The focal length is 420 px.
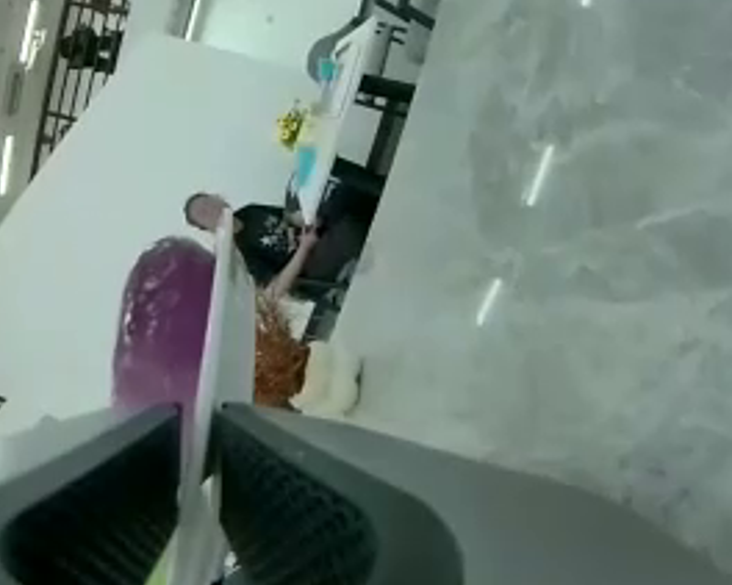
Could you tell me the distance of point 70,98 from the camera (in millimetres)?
3965

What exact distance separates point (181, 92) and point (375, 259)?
9.203 feet

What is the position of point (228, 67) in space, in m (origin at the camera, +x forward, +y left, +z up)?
(2.718, 0.939, 1.675)

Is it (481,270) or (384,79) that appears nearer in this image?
(481,270)

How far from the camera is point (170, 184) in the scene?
115.69 inches

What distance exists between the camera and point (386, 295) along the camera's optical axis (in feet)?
2.102

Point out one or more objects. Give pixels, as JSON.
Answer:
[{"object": "eggplant", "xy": [159, 322]}]

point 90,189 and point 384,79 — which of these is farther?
point 90,189

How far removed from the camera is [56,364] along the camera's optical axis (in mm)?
3446

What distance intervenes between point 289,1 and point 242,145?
3310 millimetres

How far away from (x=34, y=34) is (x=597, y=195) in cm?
781.4

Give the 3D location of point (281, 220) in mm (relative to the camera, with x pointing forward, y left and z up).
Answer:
(2113, 421, 365)

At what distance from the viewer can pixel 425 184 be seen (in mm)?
599

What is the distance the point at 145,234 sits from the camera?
306.1cm

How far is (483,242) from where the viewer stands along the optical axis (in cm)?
44.0

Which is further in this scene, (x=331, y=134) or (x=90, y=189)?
(x=90, y=189)

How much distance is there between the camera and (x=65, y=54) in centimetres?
365.8

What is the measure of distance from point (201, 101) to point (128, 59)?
71.3 centimetres
